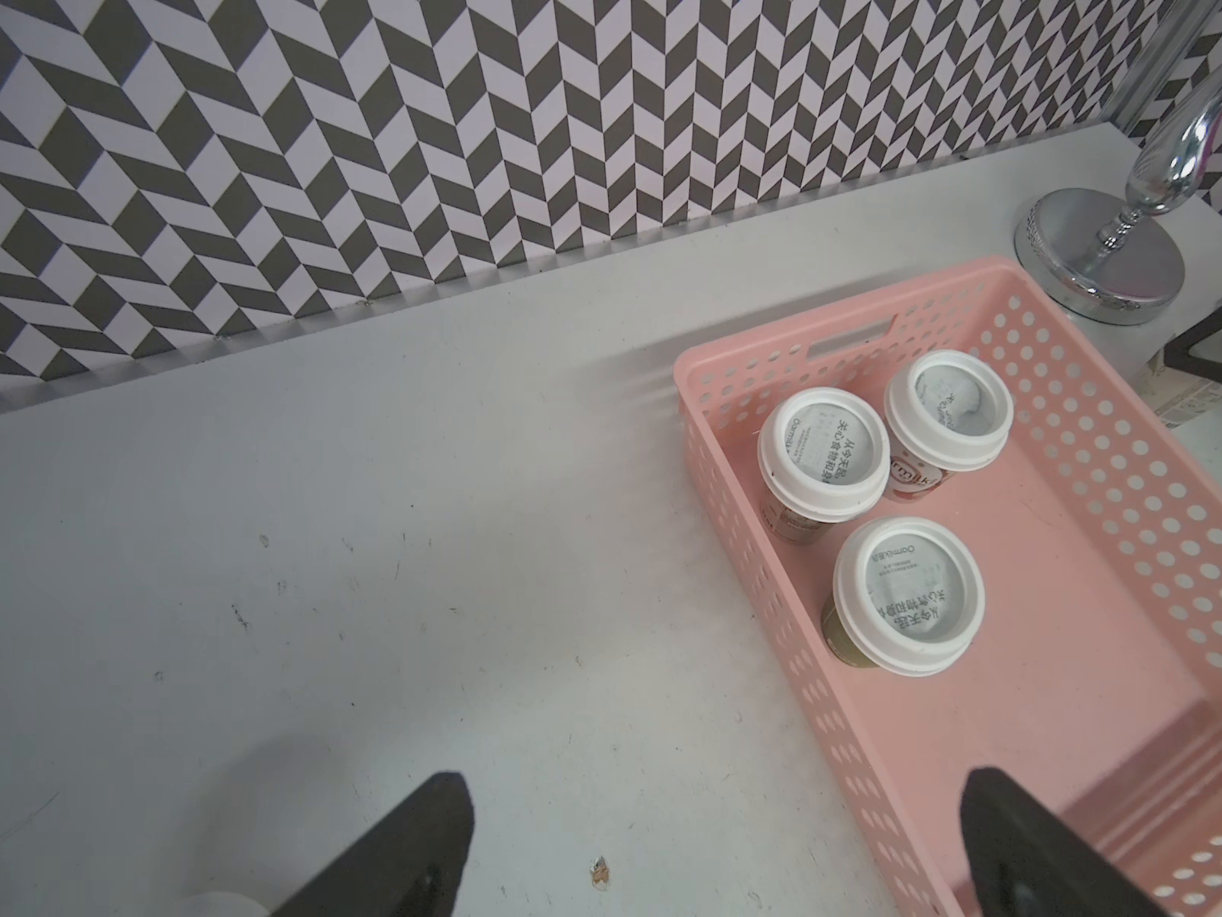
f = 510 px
Prompt: Which way, right or left, should the pink basket at (x=1163, y=682) be pushed, as seen from the camera, to bring it to the middle of the picture?
(a) left
(b) right
Response: (a)

Prompt: If someone blew on the yogurt cup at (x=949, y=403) from the side facing the middle of the photo, which way would it drift in the image, left or right?
(a) left
(b) right
Response: (b)

Prompt: Suppose the robot wants the yogurt cup to leave its view as fast as possible. Should it rotate the camera left or right?
(a) right
(b) left
Response: (b)

